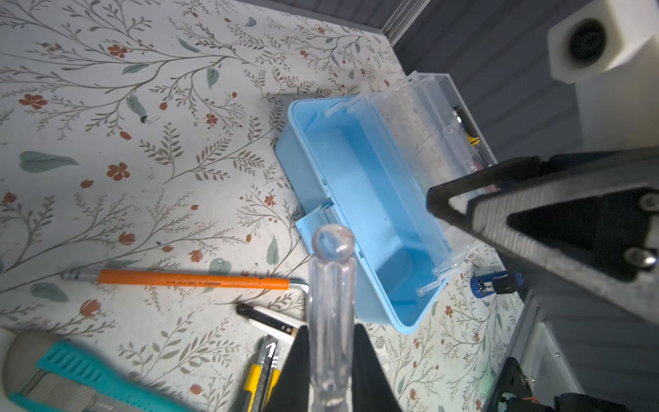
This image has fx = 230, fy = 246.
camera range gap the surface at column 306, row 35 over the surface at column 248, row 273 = 7.2in.
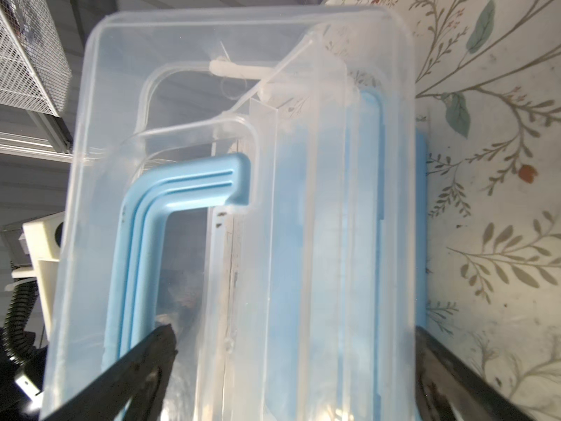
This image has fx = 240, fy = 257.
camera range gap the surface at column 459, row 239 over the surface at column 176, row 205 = 2.1in.
